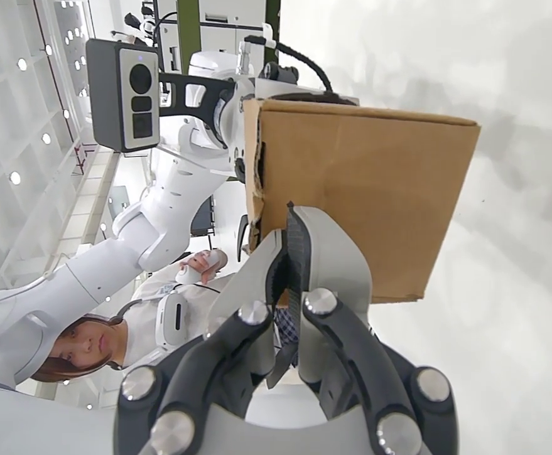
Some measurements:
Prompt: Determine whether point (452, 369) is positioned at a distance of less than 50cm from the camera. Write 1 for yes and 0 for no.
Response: 1

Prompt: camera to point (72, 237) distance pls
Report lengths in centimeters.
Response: 531.6cm

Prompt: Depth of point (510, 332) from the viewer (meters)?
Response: 0.191m

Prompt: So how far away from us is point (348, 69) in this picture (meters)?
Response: 0.344m

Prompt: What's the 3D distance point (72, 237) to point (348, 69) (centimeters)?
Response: 615.8cm

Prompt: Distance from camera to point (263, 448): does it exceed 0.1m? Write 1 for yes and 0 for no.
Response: 0

